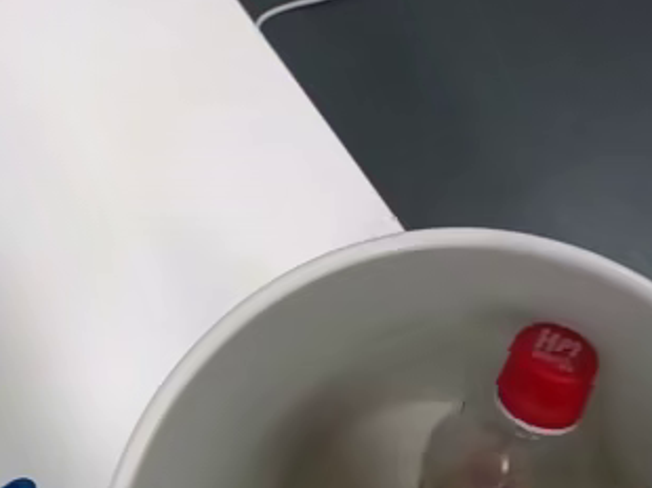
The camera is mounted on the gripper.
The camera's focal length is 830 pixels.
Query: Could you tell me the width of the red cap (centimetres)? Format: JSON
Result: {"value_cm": 2.9}
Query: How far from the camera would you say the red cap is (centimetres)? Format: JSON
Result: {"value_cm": 27.3}
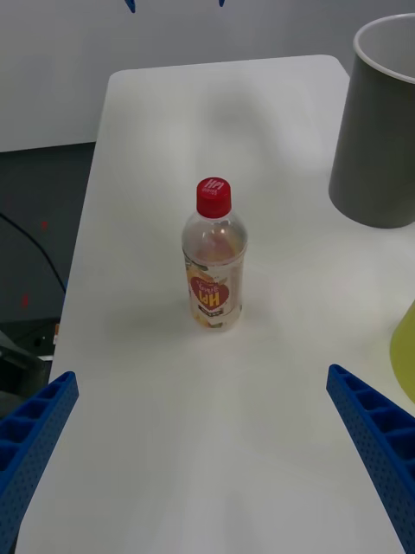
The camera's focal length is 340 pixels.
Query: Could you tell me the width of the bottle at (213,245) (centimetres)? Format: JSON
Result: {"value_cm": 5.9}
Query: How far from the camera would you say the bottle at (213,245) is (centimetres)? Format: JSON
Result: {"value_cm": 31.9}
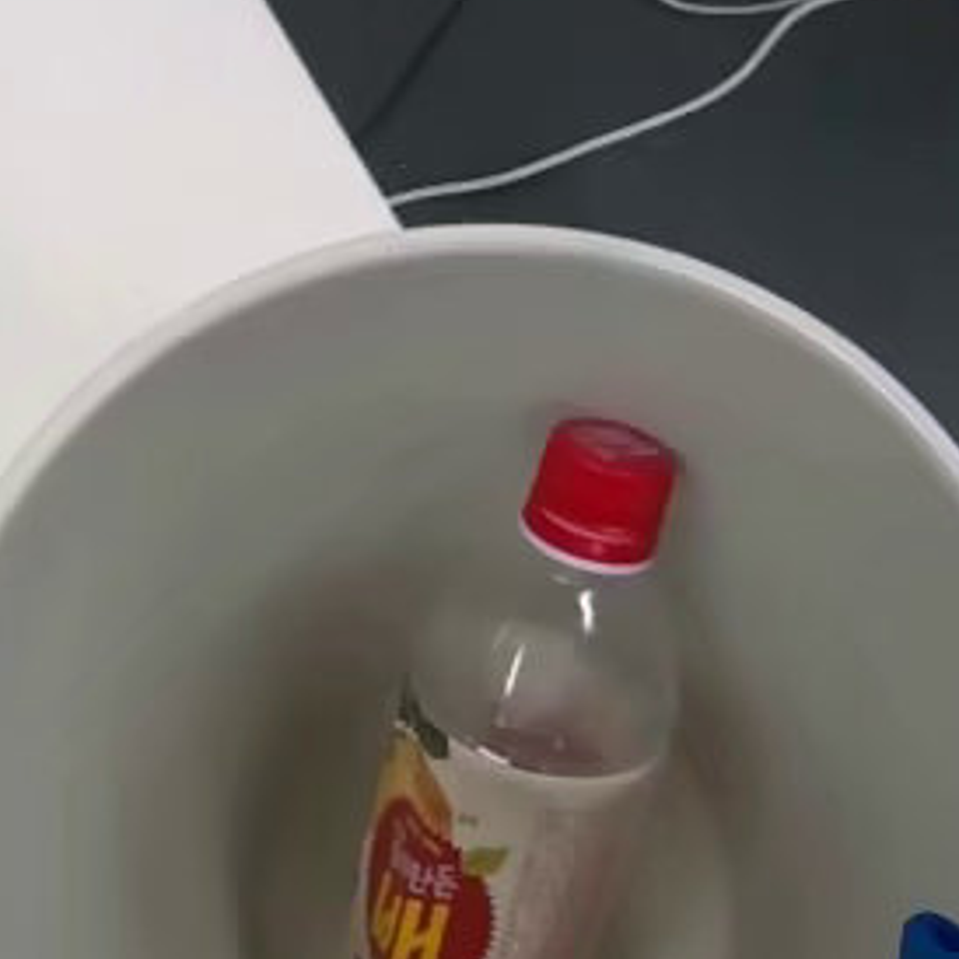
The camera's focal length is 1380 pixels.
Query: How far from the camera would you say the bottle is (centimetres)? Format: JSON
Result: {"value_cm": 32.0}
